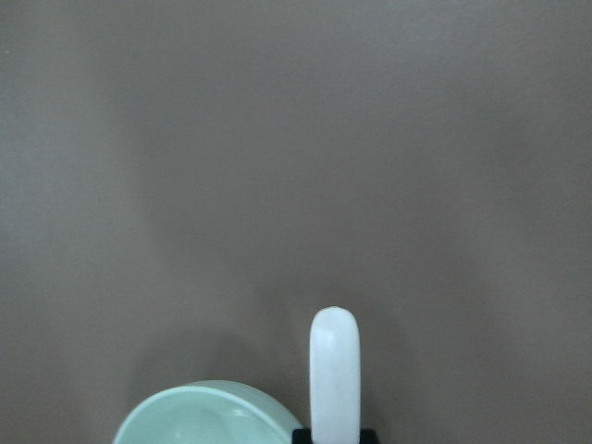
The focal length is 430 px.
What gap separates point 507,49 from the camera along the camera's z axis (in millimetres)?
236

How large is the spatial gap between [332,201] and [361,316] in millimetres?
73

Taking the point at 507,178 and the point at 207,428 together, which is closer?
the point at 507,178

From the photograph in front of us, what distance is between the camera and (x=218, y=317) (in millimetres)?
291

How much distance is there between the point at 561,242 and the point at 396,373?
0.12 metres

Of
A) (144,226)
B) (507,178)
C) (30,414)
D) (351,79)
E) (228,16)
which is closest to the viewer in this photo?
(507,178)

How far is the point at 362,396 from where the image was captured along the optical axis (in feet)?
0.86

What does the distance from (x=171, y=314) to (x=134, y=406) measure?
7.7 centimetres

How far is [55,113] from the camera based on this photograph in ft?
1.09

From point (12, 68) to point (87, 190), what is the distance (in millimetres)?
127

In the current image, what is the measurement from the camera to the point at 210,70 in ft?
0.96

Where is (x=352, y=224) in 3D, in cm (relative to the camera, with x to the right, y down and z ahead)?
(3.4, 0.2, 26.2)

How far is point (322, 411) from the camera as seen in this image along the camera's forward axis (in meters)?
0.14

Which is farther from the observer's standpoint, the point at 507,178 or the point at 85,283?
the point at 85,283

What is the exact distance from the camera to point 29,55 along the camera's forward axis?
34.2cm

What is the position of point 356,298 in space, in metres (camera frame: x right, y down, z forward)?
(0.036, 0.048, 0.262)

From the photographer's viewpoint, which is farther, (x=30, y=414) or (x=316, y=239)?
(x=30, y=414)

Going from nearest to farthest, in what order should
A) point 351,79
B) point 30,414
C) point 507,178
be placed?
point 507,178 → point 351,79 → point 30,414

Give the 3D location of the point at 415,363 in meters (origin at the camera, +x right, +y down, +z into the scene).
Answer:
(0.070, 0.084, 0.252)

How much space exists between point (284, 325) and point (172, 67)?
0.637 feet

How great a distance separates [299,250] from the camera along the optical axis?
27.3 cm

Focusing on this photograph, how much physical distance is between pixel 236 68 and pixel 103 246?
16.4 centimetres

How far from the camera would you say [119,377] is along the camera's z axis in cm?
31.7
